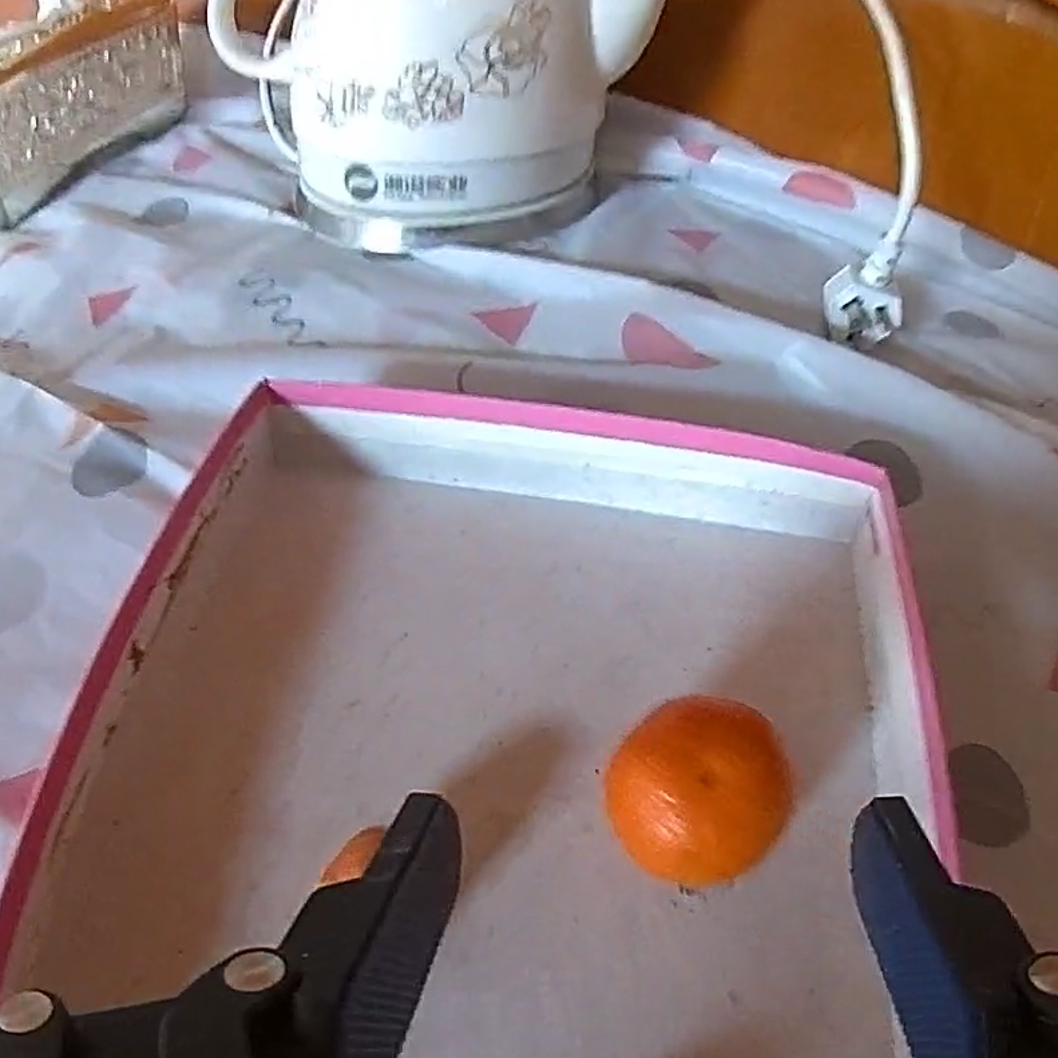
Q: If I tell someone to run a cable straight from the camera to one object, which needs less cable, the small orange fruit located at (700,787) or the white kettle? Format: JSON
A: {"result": "the small orange fruit"}
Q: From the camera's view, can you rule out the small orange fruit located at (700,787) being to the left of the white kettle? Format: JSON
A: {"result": "yes"}
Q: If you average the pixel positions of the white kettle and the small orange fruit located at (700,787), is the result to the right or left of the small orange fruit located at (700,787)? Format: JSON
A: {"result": "left"}
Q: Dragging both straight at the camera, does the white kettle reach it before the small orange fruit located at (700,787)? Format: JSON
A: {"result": "no"}
